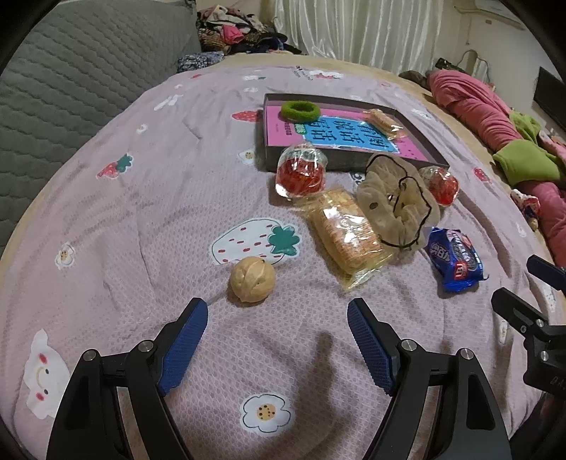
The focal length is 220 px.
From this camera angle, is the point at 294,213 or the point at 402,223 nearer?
the point at 402,223

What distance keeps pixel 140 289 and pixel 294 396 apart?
5.76 inches

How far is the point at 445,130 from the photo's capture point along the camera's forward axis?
442mm

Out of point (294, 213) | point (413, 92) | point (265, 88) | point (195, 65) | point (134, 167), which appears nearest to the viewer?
point (294, 213)

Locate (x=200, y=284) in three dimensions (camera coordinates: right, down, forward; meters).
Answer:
(-0.064, 0.034, 0.164)

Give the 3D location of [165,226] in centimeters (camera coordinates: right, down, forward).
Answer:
(-11.4, -1.6, 19.7)

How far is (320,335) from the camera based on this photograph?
144mm

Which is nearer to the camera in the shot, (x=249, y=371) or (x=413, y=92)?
(x=249, y=371)

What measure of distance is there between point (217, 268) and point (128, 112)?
0.545m

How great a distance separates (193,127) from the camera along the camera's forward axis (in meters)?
0.327

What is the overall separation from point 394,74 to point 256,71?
4.161 feet

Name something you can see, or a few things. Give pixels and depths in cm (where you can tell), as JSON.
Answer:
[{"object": "walnut", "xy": [252, 280], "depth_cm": 15.2}, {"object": "long clear-wrapped cracker pack", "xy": [345, 230]}]

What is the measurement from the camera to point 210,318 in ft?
0.492

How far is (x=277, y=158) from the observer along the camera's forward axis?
0.260 meters

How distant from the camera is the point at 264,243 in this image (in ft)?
0.634

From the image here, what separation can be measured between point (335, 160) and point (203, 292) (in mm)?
223

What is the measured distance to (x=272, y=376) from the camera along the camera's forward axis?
126 mm

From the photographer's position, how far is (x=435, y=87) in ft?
2.077
